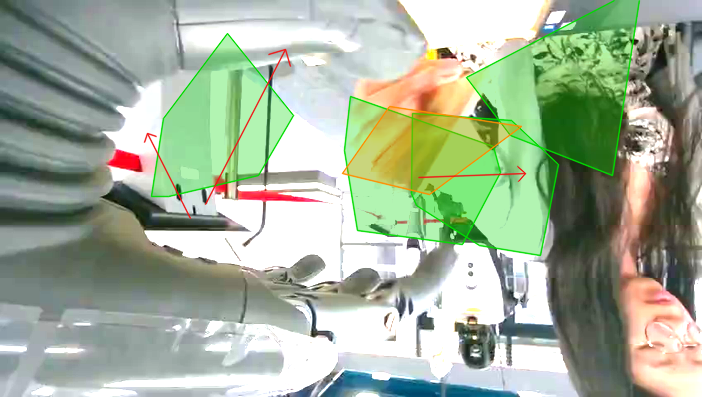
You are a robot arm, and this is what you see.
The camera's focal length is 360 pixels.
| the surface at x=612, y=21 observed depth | 1.5 ft |
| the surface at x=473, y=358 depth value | 5.8 ft |
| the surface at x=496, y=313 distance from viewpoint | 5.4 ft |
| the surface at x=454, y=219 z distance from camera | 6.1 ft |
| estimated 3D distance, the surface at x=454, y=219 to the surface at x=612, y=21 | 4.8 ft |
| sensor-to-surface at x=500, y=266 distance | 5.5 ft |
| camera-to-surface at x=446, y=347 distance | 5.6 ft |
